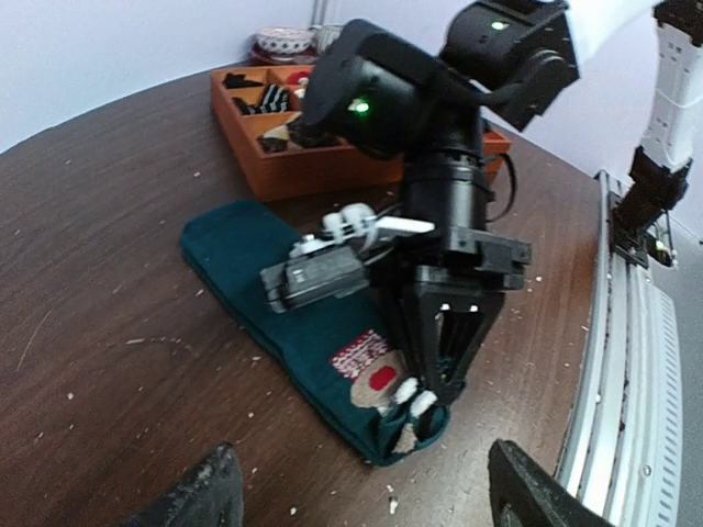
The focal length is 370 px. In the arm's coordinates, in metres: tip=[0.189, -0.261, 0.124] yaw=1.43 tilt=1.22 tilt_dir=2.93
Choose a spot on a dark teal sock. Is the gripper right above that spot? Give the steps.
Dark teal sock: pixel (333, 348)
Where the gripper would land: (325, 512)
Error right in the image ≈ -0.002 m
Error up in the image ≈ 0.105 m
Image right, in the arm's axes = (cos(yaw), sin(yaw)) = (cos(1.43), sin(1.43)) = (0.140, 0.990)
Image up, in the arm's axes = (-sin(yaw), cos(yaw)) = (-0.990, 0.140)
Move = error right × image right + error up × image up = -0.002 × (0.140, 0.990) + 0.105 × (-0.990, 0.140) = (-0.104, 0.013) m
New position = tip + move = (0.189, -0.261) + (-0.104, 0.013) = (0.085, -0.248) m
Distance to move = √((-0.104)² + 0.013²) = 0.105 m
Lined up (within 0.02 m)? 0.105 ≥ 0.02, so no
